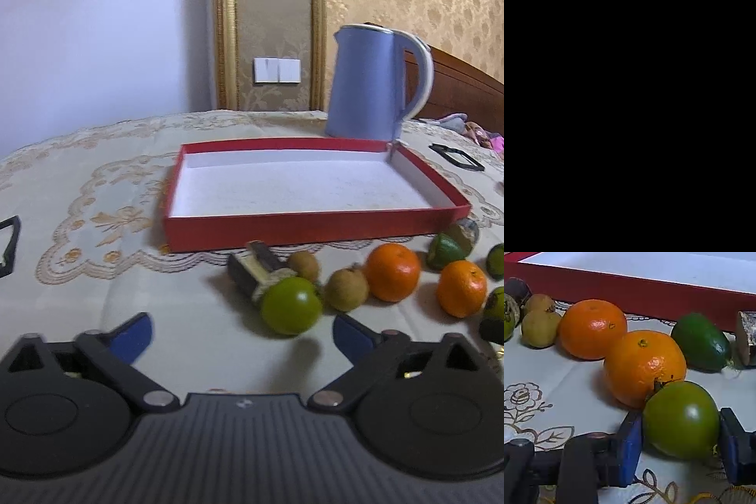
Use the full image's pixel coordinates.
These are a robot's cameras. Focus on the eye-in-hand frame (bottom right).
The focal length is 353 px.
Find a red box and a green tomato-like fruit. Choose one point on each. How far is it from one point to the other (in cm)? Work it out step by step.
Red box: at (665, 293), depth ~ 26.5 cm
Green tomato-like fruit: at (680, 420), depth ~ 12.8 cm
Gap in the image plane ~ 6.5 cm
Depth gap = 26.5 - 12.8 = 13.7 cm
Total distance = sqrt(gap in the image plane**2 + depth gap**2) = sqrt(6.5**2 + 13.7**2) = 15.2 cm
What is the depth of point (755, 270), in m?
0.386
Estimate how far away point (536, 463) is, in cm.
8.6
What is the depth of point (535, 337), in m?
0.232
